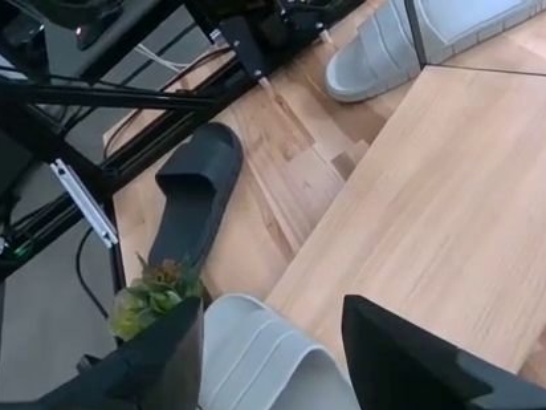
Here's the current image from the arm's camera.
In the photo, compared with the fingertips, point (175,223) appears higher.
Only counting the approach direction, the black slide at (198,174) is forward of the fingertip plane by 43.0 centimetres.
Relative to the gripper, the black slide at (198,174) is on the left.
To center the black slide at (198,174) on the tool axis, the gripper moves 6.0 centimetres left and 5.5 centimetres down.
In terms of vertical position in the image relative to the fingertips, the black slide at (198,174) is further up.
